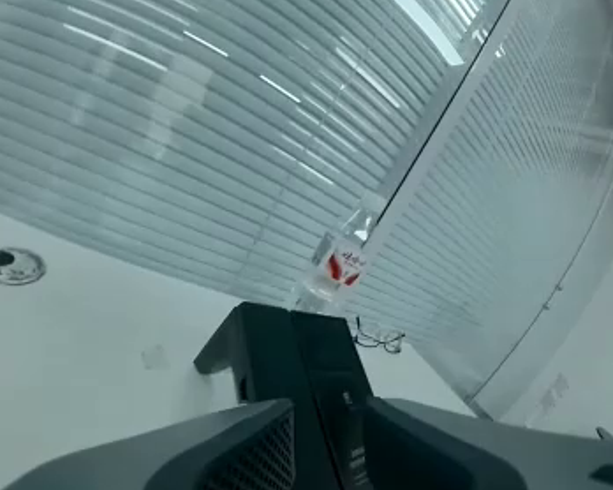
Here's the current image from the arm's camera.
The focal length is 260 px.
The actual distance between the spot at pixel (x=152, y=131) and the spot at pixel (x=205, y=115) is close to 69 mm.
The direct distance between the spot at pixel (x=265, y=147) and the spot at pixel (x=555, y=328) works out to 1666 mm.
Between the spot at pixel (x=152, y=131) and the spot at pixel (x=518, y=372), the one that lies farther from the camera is the spot at pixel (x=518, y=372).
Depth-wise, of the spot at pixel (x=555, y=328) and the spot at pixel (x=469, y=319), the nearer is the spot at pixel (x=469, y=319).
